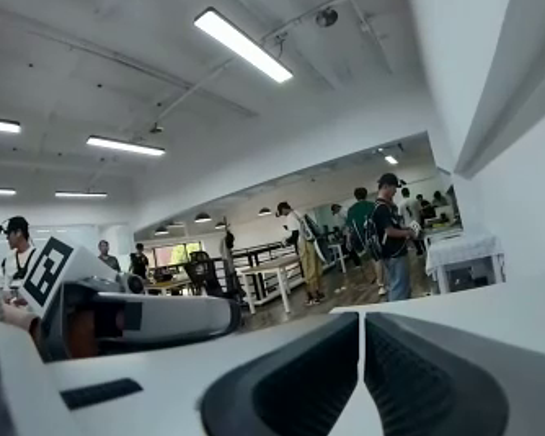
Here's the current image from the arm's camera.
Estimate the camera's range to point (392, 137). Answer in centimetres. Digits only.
296.4

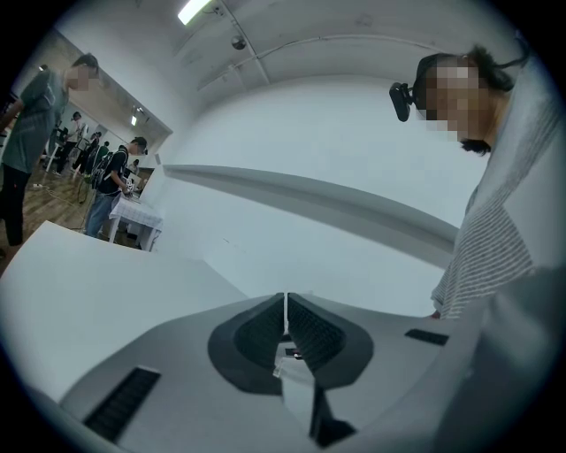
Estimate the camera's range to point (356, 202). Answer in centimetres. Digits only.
65.2

